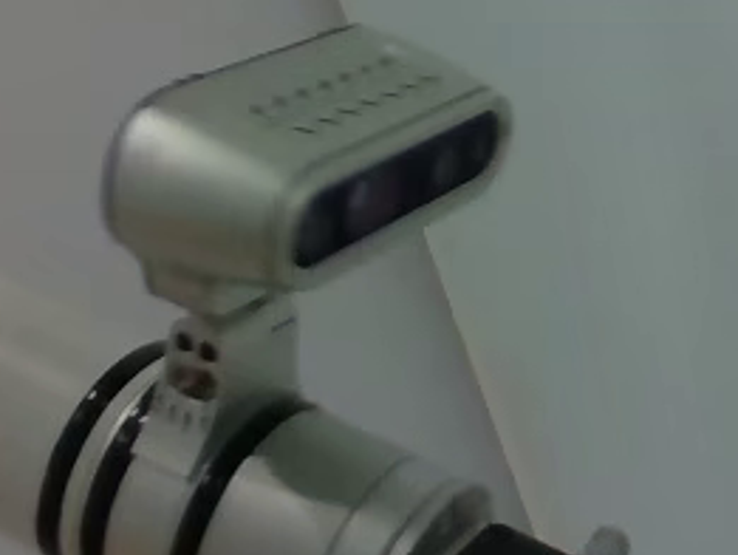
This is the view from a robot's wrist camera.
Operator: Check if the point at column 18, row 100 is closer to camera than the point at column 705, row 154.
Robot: No
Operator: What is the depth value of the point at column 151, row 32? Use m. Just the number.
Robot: 1.034
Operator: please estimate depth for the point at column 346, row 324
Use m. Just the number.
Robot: 1.029
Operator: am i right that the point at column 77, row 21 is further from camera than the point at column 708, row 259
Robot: Yes
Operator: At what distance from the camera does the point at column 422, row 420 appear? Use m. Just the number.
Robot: 1.030
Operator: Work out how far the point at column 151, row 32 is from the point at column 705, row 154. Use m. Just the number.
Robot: 0.373
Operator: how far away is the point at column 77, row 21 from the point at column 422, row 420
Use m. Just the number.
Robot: 0.307
